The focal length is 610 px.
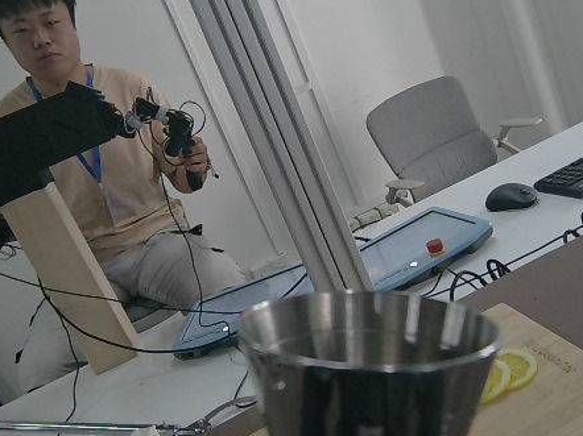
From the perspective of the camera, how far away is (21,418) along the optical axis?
124.8 cm

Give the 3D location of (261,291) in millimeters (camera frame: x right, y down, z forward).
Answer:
(-61, 151, 1261)

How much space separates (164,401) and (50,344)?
0.52m

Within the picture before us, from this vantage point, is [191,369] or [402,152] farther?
[402,152]

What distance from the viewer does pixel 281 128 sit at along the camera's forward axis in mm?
633

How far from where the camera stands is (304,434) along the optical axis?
22.5cm

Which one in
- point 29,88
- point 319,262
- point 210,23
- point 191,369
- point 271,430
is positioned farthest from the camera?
point 29,88

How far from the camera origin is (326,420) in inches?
8.57

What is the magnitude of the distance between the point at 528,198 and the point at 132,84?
112.9 cm

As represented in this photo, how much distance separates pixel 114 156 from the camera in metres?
1.72

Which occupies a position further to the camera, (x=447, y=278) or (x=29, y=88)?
(x=29, y=88)

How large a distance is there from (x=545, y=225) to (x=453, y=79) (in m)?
1.35

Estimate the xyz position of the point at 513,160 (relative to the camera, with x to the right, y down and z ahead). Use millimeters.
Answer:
(536, -140, 1464)

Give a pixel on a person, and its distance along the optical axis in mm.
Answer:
(86,194), 1688 mm

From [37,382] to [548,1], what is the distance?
7.324ft

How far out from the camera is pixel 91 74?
67.14 inches

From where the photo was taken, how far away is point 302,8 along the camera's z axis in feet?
8.36

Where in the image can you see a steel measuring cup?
(368, 402)

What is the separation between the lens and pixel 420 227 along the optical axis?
122.5 cm
